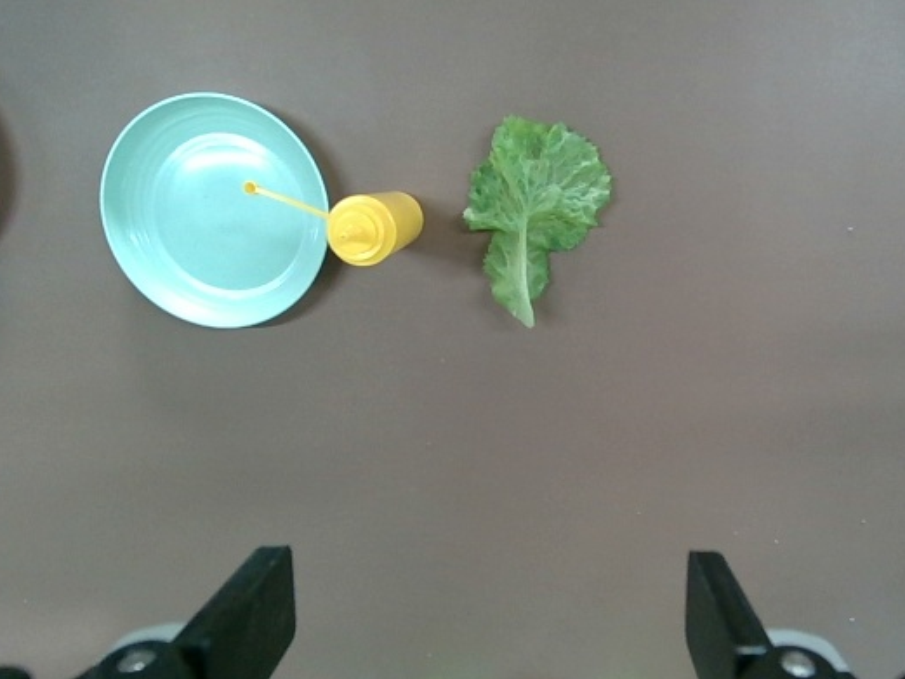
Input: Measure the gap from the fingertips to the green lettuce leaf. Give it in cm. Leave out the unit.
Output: 44.3
